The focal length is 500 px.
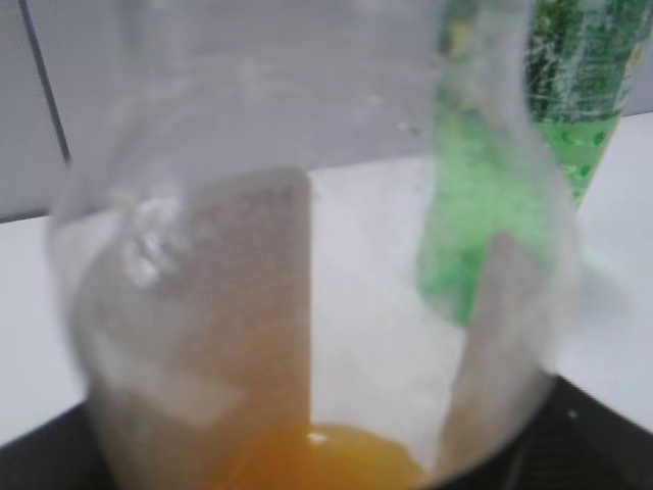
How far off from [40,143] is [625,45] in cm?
26.4

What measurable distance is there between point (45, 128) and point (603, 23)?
0.827ft

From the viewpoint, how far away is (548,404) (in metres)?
0.084

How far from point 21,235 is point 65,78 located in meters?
0.084

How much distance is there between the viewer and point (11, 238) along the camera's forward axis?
26.1 cm

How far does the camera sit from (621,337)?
206mm

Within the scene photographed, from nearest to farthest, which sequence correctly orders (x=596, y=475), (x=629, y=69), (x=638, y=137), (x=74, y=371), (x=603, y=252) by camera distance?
(x=596, y=475)
(x=629, y=69)
(x=74, y=371)
(x=603, y=252)
(x=638, y=137)

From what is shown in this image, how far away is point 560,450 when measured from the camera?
0.078m

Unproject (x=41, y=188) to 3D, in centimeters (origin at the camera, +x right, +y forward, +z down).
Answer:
(-15.8, 27.8, -2.3)

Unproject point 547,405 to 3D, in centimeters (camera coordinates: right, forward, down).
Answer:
(3.6, 8.4, 2.9)

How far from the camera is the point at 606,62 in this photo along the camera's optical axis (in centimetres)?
14.7

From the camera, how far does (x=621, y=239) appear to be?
0.262 metres

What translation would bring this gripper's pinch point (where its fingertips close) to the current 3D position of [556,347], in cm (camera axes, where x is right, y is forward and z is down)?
(8.9, 8.2, 1.4)

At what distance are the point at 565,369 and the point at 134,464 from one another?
0.165m

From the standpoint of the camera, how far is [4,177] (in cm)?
26.8

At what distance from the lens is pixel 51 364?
192 mm

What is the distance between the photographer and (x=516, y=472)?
95 mm

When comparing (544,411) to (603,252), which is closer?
(544,411)

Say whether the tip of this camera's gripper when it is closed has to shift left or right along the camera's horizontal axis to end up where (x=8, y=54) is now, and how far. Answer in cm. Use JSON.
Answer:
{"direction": "left", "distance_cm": 14.8}

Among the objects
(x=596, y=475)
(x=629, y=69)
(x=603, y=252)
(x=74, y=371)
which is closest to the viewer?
(x=596, y=475)

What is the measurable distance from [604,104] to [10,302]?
9.58 inches

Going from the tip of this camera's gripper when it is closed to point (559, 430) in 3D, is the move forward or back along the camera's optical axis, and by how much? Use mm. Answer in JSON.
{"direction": "back", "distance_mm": 42}

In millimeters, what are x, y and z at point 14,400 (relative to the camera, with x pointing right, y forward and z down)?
(-111, 178, 60)

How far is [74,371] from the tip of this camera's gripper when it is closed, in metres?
0.123

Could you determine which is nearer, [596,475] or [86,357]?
[596,475]

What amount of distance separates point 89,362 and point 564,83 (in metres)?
0.197

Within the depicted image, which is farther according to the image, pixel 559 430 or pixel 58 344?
pixel 58 344
